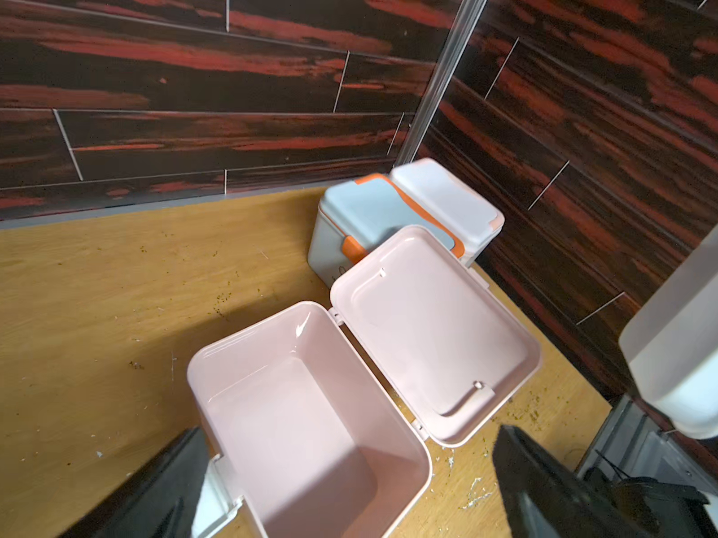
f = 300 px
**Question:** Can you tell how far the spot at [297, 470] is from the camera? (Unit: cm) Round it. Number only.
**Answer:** 36

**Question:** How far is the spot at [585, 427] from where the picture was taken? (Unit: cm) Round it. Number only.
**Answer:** 55

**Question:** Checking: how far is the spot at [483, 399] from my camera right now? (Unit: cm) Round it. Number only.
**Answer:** 34

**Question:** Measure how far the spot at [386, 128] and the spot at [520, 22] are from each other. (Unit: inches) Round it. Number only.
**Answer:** 13

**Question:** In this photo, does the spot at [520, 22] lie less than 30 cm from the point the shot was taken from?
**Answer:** Nope.

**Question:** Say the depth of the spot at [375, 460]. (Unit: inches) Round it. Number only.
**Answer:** 15

